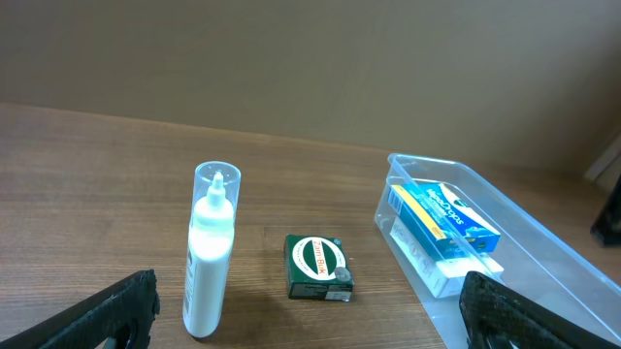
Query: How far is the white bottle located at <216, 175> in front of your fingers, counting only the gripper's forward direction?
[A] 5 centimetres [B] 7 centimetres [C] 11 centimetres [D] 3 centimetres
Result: [C] 11 centimetres
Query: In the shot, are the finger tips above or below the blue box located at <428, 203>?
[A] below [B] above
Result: [A] below
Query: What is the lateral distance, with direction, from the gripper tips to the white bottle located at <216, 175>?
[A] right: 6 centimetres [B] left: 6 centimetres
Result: [B] left: 6 centimetres
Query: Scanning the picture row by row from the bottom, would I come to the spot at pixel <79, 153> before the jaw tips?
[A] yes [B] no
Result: [B] no
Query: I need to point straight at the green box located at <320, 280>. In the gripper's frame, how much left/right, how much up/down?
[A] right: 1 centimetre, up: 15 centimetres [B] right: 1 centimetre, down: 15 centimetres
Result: [B] right: 1 centimetre, down: 15 centimetres
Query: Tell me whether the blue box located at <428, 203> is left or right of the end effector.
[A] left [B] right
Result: [B] right
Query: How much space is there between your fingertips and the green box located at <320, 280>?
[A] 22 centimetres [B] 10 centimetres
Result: [A] 22 centimetres
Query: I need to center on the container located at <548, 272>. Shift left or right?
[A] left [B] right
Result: [B] right
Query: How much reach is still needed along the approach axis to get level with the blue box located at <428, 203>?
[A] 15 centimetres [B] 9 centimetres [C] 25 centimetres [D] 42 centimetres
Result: [C] 25 centimetres
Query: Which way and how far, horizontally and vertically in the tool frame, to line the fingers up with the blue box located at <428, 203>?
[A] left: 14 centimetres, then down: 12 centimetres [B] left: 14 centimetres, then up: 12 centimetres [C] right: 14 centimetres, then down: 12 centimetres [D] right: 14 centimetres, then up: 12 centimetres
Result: [C] right: 14 centimetres, then down: 12 centimetres
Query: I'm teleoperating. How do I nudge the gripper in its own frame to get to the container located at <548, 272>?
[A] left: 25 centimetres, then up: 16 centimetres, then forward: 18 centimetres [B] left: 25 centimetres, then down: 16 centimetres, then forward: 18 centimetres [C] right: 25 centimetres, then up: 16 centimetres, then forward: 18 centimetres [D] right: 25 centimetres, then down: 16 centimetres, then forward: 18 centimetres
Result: [D] right: 25 centimetres, then down: 16 centimetres, then forward: 18 centimetres
